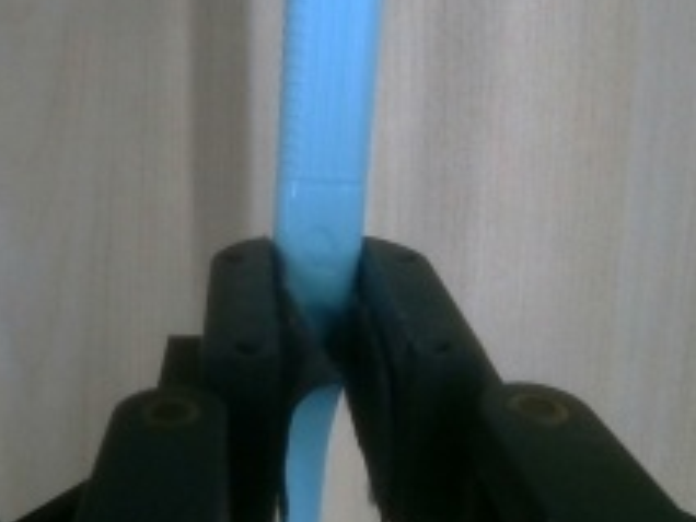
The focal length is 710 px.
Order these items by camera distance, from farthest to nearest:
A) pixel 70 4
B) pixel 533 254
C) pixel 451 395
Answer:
pixel 533 254 > pixel 70 4 > pixel 451 395

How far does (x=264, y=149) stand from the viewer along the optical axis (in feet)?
0.480

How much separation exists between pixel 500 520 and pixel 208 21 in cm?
10.9

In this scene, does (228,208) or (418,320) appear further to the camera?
(228,208)

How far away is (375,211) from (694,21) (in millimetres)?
73

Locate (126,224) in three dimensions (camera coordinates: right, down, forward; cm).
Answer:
(-4.7, -0.8, 14.6)

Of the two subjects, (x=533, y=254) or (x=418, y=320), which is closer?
(x=418, y=320)

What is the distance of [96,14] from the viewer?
0.136 m

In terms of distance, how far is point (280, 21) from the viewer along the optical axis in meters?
0.141

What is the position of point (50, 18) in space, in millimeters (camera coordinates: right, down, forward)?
(-59, -49, 135)

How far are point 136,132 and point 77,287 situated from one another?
3.6cm

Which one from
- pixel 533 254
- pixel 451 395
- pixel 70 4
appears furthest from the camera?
pixel 533 254

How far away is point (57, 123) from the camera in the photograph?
5.49 inches

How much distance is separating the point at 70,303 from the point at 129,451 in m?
0.098

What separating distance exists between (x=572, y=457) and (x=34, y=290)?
12.0 centimetres

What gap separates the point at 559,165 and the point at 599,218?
1.4 cm

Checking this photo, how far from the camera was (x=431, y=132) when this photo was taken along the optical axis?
15.0 centimetres

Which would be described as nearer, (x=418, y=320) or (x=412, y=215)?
(x=418, y=320)

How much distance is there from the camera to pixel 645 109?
155mm

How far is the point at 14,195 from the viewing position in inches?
5.57

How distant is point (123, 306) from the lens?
0.491ft

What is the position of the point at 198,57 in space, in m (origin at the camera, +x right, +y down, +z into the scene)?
(-0.030, -0.041, 0.140)

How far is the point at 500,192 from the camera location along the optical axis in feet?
0.507
